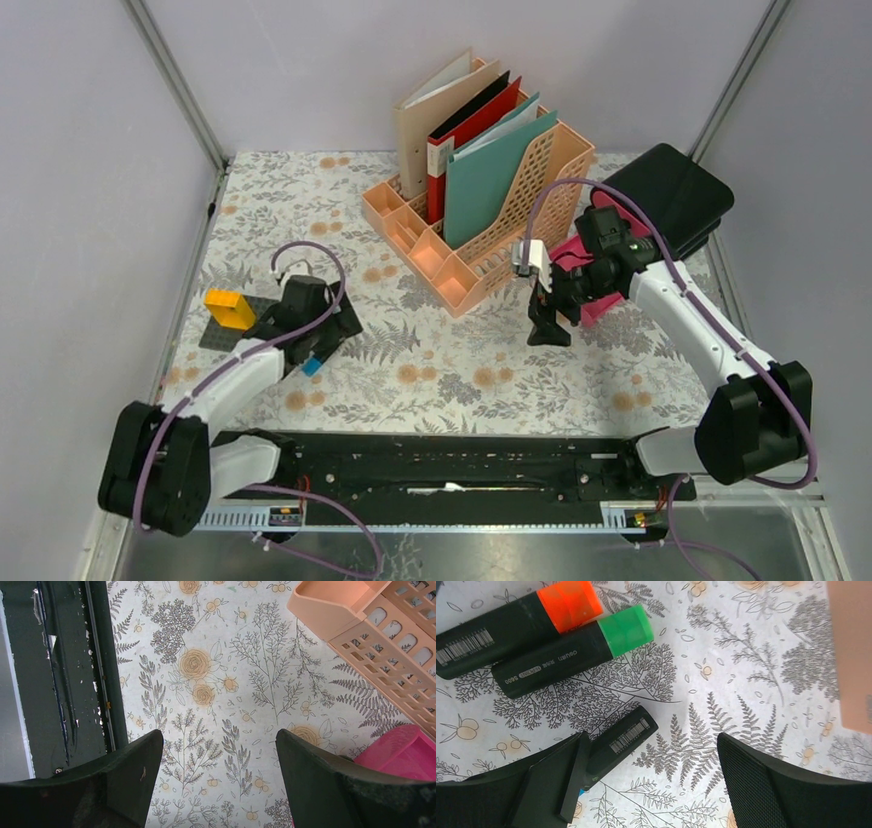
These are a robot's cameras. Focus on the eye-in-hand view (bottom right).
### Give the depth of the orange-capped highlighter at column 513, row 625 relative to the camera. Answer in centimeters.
13.0 cm

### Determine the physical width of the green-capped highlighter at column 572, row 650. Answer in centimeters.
2.6 cm

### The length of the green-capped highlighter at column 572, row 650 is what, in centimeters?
10.4 cm

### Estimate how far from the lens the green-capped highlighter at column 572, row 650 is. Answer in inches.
5.6 in

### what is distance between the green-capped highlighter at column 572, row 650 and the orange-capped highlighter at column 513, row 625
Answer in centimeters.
3.6 cm

